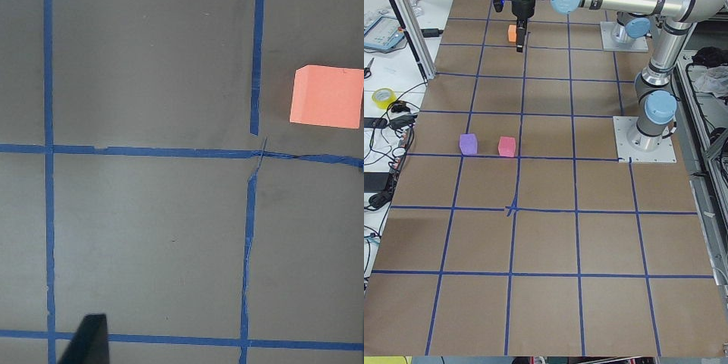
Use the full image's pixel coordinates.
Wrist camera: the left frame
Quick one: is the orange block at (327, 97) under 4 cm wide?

No

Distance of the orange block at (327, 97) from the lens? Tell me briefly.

Somewhere near 42.3 cm.

